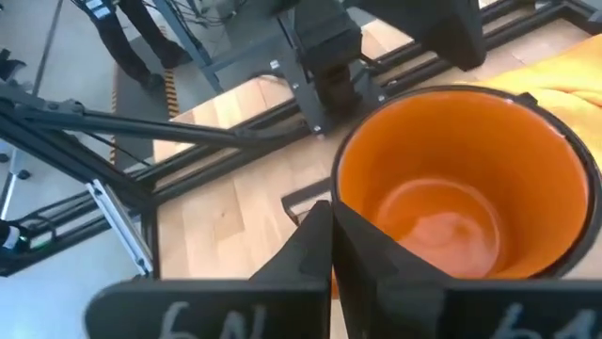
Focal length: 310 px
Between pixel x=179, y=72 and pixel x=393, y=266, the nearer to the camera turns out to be pixel x=393, y=266.
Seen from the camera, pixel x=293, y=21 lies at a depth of 37.3 cm.
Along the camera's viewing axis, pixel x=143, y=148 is 58.2 cm out.
